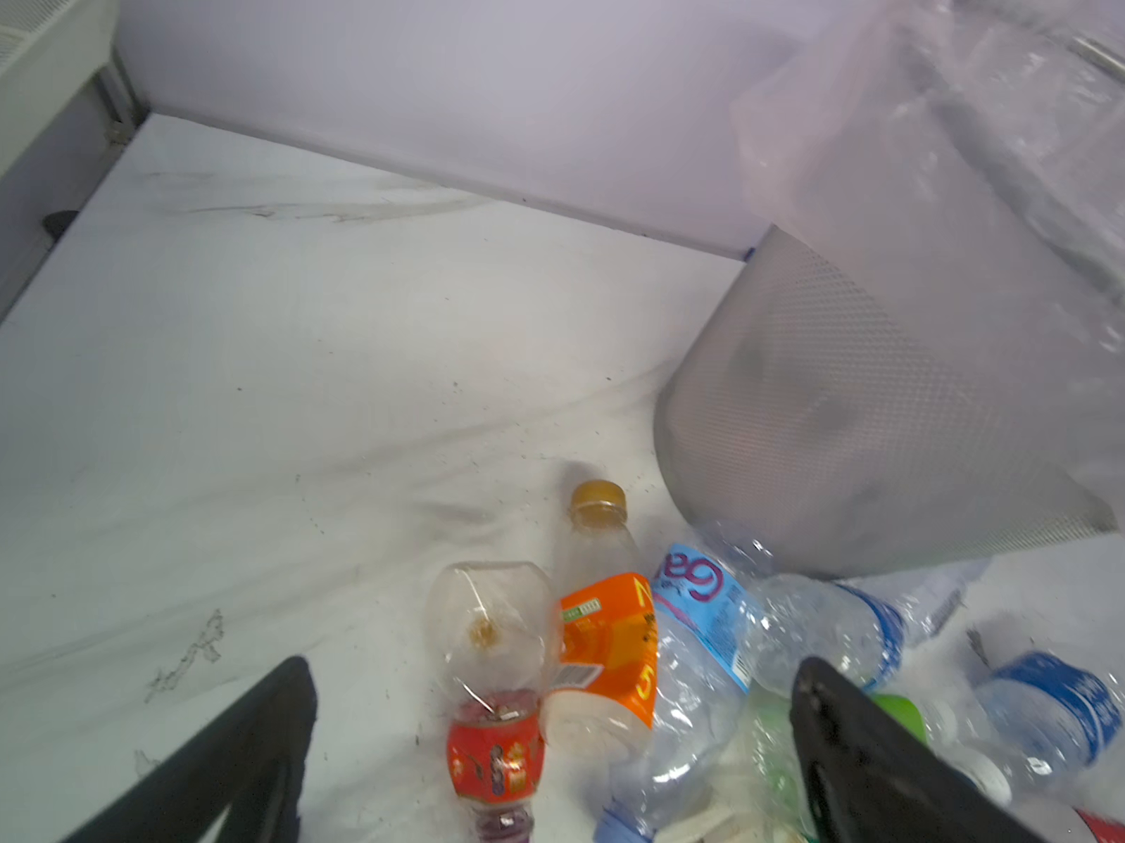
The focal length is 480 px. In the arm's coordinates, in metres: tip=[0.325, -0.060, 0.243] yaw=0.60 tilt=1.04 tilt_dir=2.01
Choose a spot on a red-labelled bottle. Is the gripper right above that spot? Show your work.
Red-labelled bottle: pixel (495, 754)
Going straight down, the gripper lands at: (461, 716)
Error right in the image ~ 0.016 m
Error up in the image ~ -0.015 m
Image right, in the arm's axes = (cos(yaw), sin(yaw)) = (cos(0.60), sin(0.60)) = (0.825, 0.565)
Image up, in the arm's axes = (-sin(yaw), cos(yaw)) = (-0.565, 0.825)
Move = error right * image right + error up * image up = 0.016 * (0.825, 0.565) + (-0.015) * (-0.565, 0.825) = (0.022, -0.003) m
New position = tip + move = (0.325, -0.060) + (0.022, -0.003) = (0.347, -0.063) m
Distance to move = sqrt(0.022**2 + (-0.003)**2) = 0.022 m
Lined up (within 0.02 m)? 0.022 >= 0.02, so no
